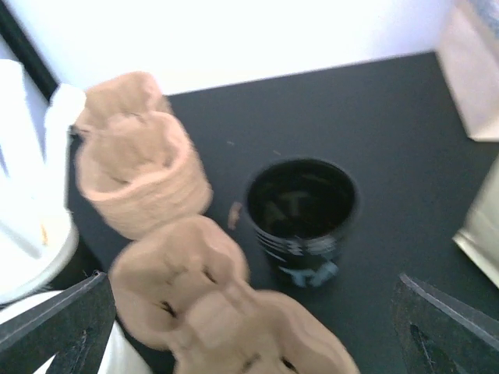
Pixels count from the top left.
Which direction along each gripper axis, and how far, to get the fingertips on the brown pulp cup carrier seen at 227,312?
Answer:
0.019 m left, 0.106 m down, 0.089 m forward.
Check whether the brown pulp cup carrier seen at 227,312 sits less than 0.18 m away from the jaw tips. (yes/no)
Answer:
Yes.
